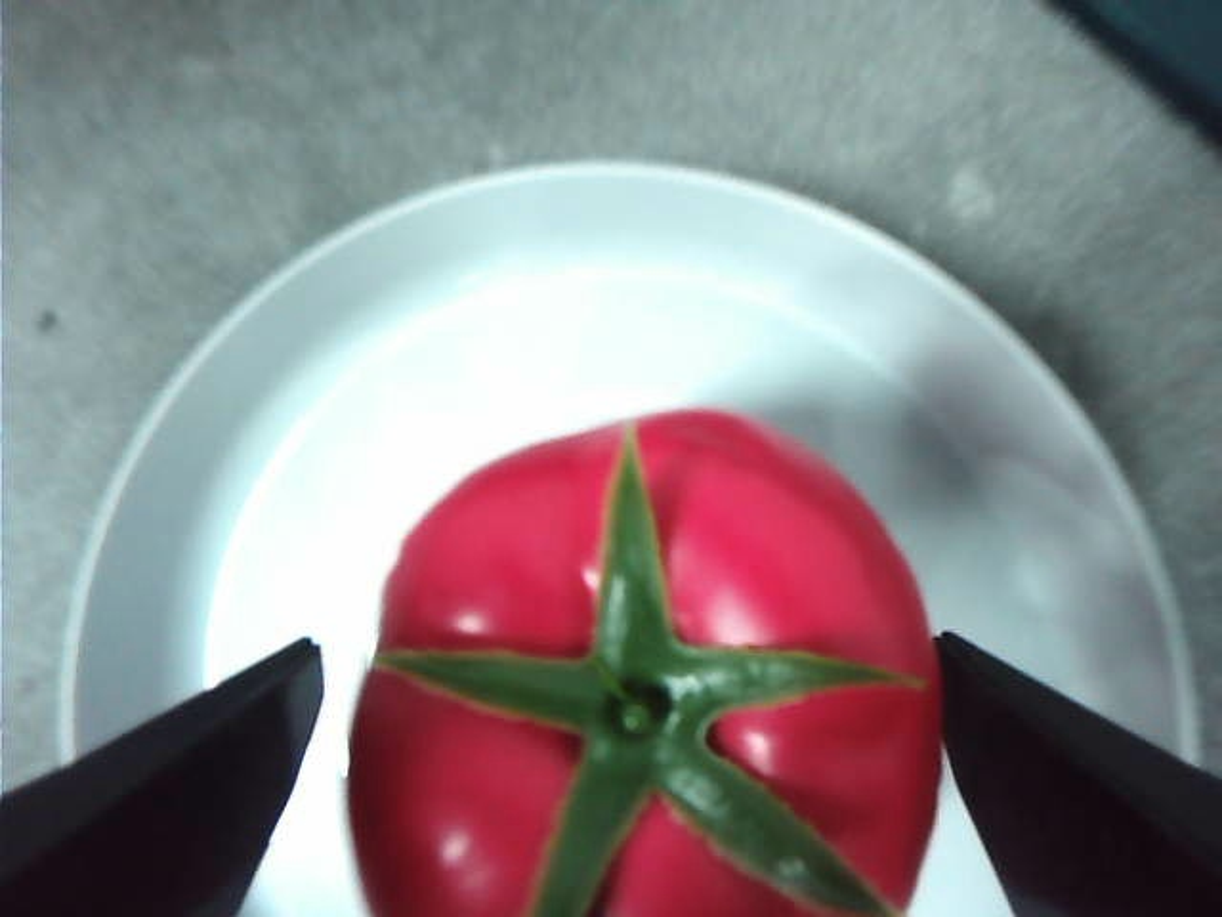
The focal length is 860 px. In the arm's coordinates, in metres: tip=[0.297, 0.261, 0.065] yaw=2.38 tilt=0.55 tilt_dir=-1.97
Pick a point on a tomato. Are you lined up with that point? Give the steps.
Tomato: at (652, 696)
Spot straight below the gripper: (633, 663)
Gap right in the image ~ 0.008 m
Gap up in the image ~ 0.001 m
Image right, in the arm's axes = (cos(yaw), sin(yaw)) = (cos(2.38), sin(2.38)) = (-0.724, 0.690)
Image up, in the arm's axes = (-sin(yaw), cos(yaw)) = (-0.690, -0.724)
Move = gap right * image right + gap up * image up = 0.008 * (-0.724, 0.690) + 0.001 * (-0.690, -0.724) = (-0.006, 0.005) m
New position = tip + move = (0.297, 0.261) + (-0.006, 0.005) = (0.291, 0.266) m
Length of the move = sqrt((-0.006)**2 + 0.005**2) = 0.008 m
Lined up (within 0.02 m)? 0.008 < 0.02, so yes
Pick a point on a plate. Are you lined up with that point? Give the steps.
Plate: at (499, 314)
Spot straight below the gripper: (633, 663)
Gap right in the image ~ -0.032 m
Gap up in the image ~ 0.061 m
Image right, in the arm's axes = (cos(yaw), sin(yaw)) = (cos(2.38), sin(2.38)) = (-0.724, 0.690)
Image up, in the arm's axes = (-sin(yaw), cos(yaw)) = (-0.690, -0.724)
Move = gap right * image right + gap up * image up = -0.032 * (-0.724, 0.690) + 0.061 * (-0.690, -0.724) = (-0.019, -0.066) m
New position = tip + move = (0.297, 0.261) + (-0.019, -0.066) = (0.278, 0.195) m
Length of the move = sqrt((-0.019)**2 + (-0.066)**2) = 0.069 m
Lined up (within 0.02 m)? 0.069 >= 0.02, so no
